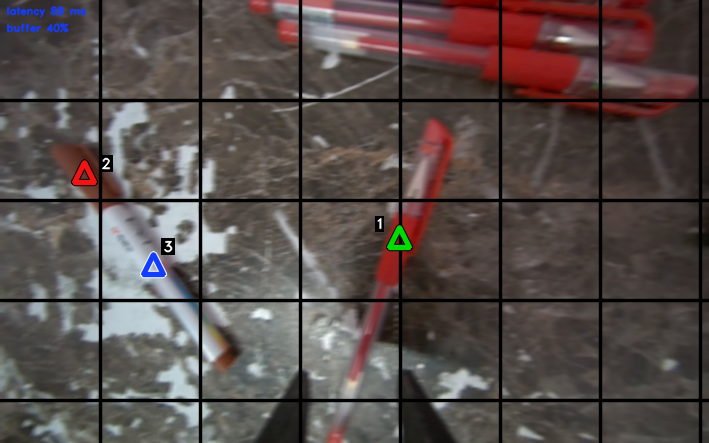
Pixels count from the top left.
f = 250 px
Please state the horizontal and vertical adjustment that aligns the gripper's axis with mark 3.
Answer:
10.1 centimeters left and 1.1 centimeters up
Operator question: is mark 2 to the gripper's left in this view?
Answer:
yep
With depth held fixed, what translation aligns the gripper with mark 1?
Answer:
2.1 centimeters right and 3.5 centimeters up
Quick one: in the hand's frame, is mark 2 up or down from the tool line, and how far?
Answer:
5.0 centimeters up
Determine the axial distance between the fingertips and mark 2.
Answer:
approx. 6.7 centimeters
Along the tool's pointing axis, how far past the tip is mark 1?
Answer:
approx. 2.8 centimeters
